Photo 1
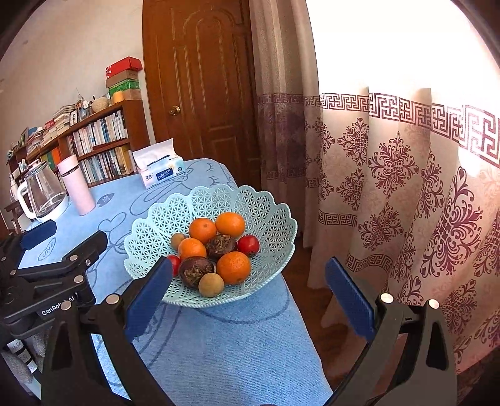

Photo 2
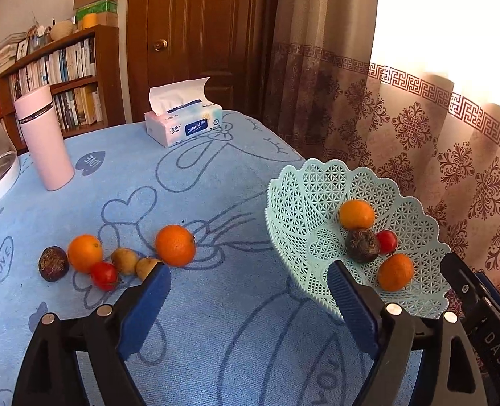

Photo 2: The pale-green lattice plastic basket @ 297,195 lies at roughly twenty-five centimetres from the camera.
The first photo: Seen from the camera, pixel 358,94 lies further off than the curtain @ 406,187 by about ten centimetres.
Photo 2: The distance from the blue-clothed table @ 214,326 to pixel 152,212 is fifteen centimetres.
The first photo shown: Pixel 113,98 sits eighty-eight centimetres from the camera.
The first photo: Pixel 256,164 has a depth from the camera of one hundred thirty-nine centimetres.
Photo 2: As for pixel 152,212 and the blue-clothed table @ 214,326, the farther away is pixel 152,212.
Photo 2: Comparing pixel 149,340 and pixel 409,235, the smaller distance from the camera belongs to pixel 149,340.
